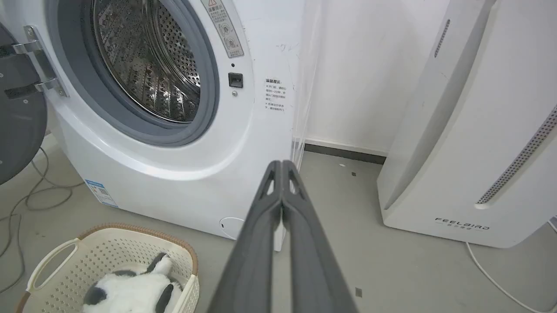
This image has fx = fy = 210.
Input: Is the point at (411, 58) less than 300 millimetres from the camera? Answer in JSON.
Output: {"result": false}
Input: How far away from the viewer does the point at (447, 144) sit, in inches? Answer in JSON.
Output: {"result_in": 17.8}
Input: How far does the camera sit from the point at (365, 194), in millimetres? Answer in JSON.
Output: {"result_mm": 800}
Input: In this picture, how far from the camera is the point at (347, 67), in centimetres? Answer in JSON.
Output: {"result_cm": 75.7}
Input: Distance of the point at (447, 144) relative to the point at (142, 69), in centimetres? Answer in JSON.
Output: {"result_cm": 80.6}
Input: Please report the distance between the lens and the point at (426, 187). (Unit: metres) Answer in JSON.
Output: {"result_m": 0.533}
